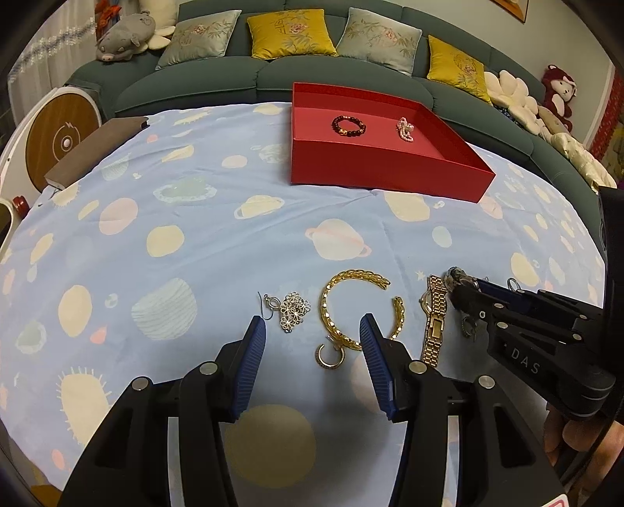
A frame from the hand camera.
Tell me: the green sofa at (272, 74) or the silver flower earring at (292, 310), which is nearer the camera? -> the silver flower earring
Would you say the surface at (348, 291) lies more than 7 cm from where the camera is? Reply YES or NO. -> YES
How far are the surface at (348, 291) and the green sofa at (272, 74) from each other? -> roughly 90.8 cm
Which is the more distant of the red tray at (374, 168) and the gold watch at (435, 320)? -> the red tray
